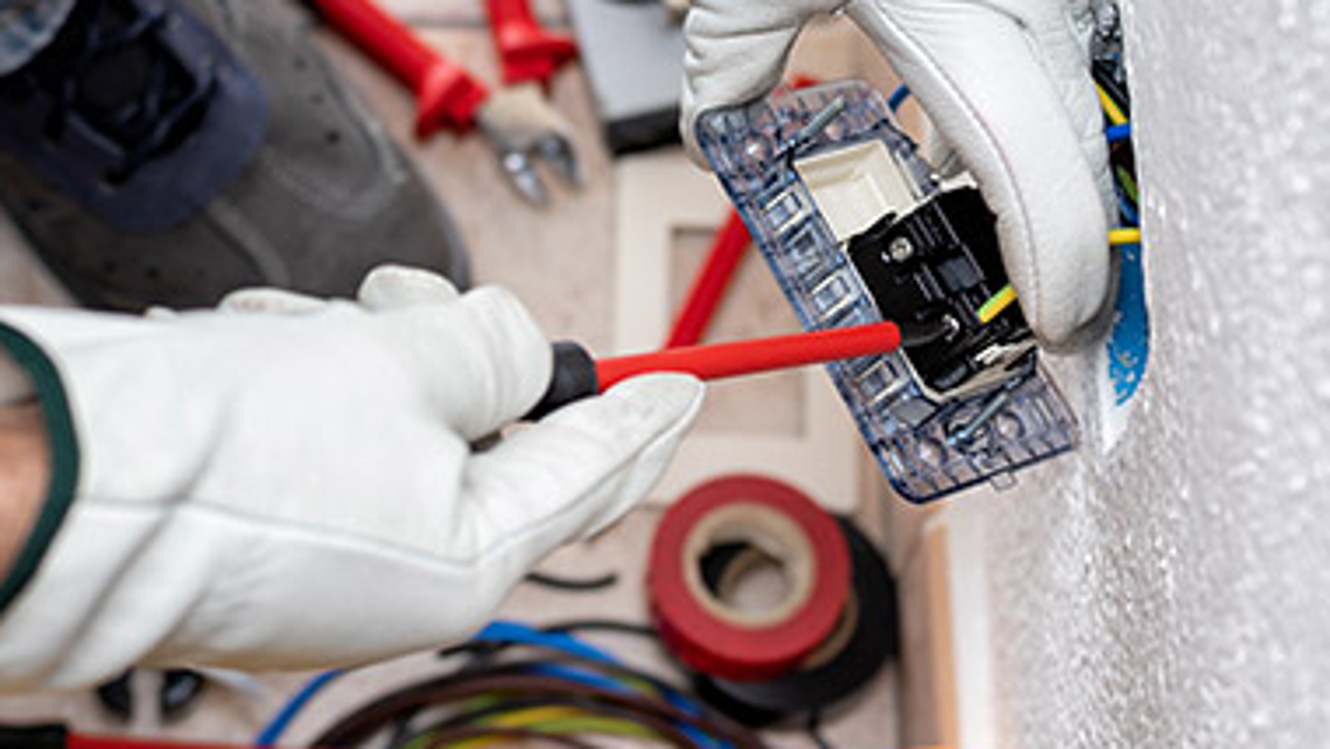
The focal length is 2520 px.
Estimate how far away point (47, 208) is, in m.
0.905
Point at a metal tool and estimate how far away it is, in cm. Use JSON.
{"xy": [400, 43], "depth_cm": 94.7}
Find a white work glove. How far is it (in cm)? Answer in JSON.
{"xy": [267, 474], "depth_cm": 57.0}
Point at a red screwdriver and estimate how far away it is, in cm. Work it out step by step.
Location: (708, 362)
Edge pixels: (551, 379), (901, 334)
Apparent size = √((901 − 551)² + (379 − 334)²) = 353 px
Real size ≈ 8.8 cm
Depth = focal length × real size ÷ apparent size = 2520 × 8.8 ÷ 353 = 62.8 cm
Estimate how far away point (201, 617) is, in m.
0.574
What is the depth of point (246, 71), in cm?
90.0
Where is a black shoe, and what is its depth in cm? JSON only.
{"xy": [183, 141], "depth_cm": 88.2}
